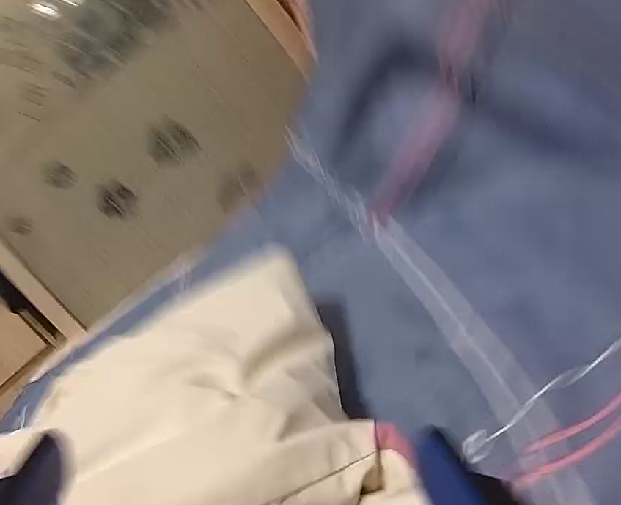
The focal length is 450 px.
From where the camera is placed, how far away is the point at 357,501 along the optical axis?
0.167 meters

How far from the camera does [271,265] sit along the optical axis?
0.873ft

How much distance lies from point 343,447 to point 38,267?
920 millimetres

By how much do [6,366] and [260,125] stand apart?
0.900 m

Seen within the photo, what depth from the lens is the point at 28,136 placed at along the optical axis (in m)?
0.776

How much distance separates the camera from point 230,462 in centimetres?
16.1

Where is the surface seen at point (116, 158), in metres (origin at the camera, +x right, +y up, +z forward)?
(-0.382, 0.199, 0.846)

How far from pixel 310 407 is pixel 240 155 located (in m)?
0.787

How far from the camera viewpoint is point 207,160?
900 millimetres

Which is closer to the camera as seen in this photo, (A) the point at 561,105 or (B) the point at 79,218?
(A) the point at 561,105

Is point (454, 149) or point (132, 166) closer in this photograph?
point (454, 149)

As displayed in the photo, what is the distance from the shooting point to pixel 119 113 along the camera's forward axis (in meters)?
0.820

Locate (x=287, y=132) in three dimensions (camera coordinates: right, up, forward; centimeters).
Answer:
(-4.4, 25.1, 92.3)

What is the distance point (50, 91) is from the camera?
76.3 cm

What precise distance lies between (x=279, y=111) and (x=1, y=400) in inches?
41.98

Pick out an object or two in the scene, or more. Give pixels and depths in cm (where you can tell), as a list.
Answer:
- jacket (207, 412): 18.0 cm
- bed (471, 287)
- wardrobe (75, 75): 76.8 cm

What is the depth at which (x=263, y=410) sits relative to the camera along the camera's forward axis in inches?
6.97
